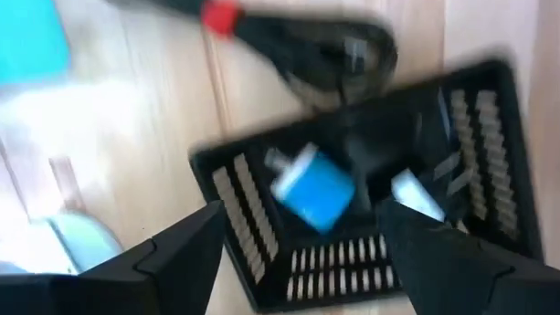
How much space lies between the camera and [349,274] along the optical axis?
19.7cm

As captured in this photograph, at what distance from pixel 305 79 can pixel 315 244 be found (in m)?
0.122

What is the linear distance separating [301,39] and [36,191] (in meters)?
0.265

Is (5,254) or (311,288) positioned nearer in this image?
(311,288)

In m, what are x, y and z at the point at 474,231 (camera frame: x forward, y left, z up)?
(0.182, -0.121, -0.046)

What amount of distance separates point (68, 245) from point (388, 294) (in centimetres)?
26.5

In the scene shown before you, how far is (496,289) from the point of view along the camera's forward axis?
0.058m

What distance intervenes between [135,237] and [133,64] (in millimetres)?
145

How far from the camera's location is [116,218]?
9.99 inches

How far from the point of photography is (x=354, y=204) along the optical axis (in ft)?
0.690

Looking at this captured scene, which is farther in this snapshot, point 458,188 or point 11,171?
point 11,171

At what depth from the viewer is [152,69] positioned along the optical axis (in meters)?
0.216

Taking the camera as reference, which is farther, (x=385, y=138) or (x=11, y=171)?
(x=11, y=171)

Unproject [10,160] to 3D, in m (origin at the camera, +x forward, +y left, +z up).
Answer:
(0.256, 0.237, -0.002)

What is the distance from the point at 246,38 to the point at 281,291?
167 mm

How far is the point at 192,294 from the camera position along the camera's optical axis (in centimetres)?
7.4

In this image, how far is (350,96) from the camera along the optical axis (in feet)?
0.619

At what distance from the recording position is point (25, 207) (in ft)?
0.877

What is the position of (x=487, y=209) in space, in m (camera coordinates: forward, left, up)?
(0.172, -0.122, -0.031)

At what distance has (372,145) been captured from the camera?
0.634 ft
